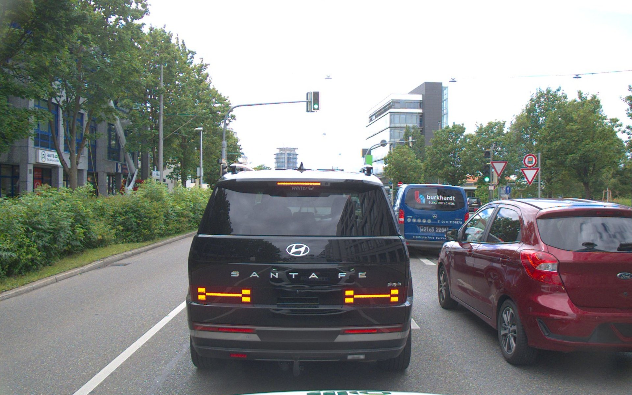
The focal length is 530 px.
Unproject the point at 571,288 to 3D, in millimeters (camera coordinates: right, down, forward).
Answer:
(2035, 727, 4315)

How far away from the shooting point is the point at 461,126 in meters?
64.3

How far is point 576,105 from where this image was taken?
45205 mm

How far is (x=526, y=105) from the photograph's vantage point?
6125 centimetres

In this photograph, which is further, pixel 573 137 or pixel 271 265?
pixel 573 137

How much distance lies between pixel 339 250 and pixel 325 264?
0.15m

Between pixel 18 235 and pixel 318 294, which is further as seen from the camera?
pixel 18 235

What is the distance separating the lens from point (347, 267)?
12.5ft

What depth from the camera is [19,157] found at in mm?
29405

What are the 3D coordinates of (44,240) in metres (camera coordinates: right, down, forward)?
(-5.59, 0.88, 10.73)

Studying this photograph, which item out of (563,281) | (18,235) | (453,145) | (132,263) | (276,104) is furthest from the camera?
(453,145)

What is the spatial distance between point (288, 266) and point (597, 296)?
8.45 feet

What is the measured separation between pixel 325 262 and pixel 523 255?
2206 mm

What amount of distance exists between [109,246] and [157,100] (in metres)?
34.2

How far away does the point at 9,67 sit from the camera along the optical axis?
19829 mm

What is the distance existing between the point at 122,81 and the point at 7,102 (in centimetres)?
1100

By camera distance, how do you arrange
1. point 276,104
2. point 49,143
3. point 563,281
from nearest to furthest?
point 563,281
point 276,104
point 49,143

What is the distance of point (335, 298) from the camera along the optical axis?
3.68 meters

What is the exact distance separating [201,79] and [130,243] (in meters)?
33.1

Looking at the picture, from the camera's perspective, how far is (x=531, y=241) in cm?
497

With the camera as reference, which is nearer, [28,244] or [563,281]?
[563,281]

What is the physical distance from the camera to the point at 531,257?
4785 mm

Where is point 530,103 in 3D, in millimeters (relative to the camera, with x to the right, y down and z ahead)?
(23977, -9971, 60977)
